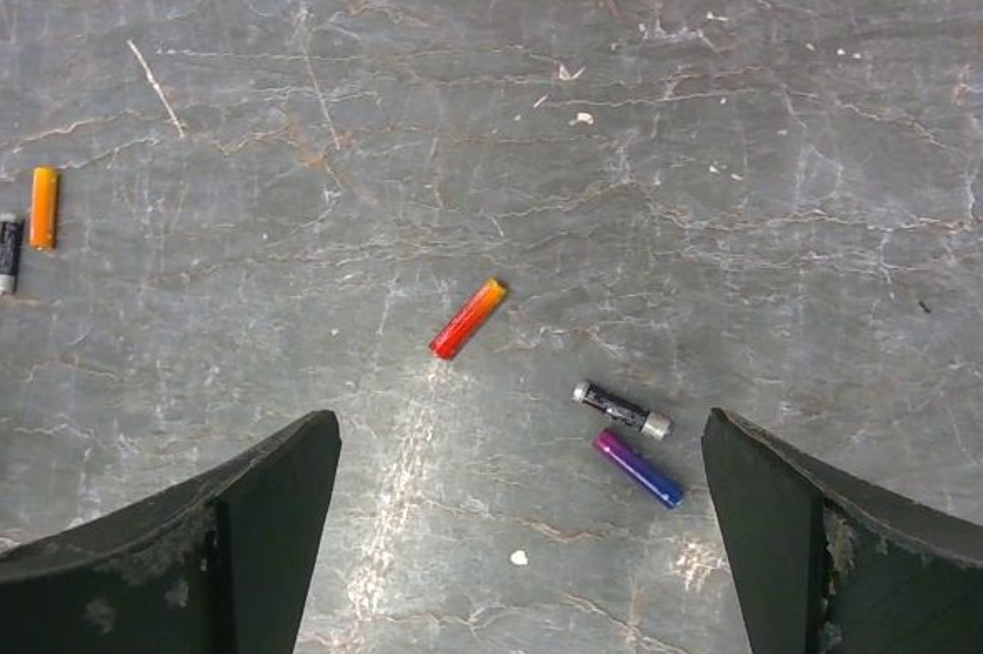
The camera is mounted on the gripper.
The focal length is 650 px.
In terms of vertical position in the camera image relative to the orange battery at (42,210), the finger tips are further down.
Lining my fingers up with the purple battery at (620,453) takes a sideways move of 4.3 cm right.
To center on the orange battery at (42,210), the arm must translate left.
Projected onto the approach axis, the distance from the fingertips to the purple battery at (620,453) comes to 5.8 cm.
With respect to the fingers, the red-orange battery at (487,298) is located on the left.
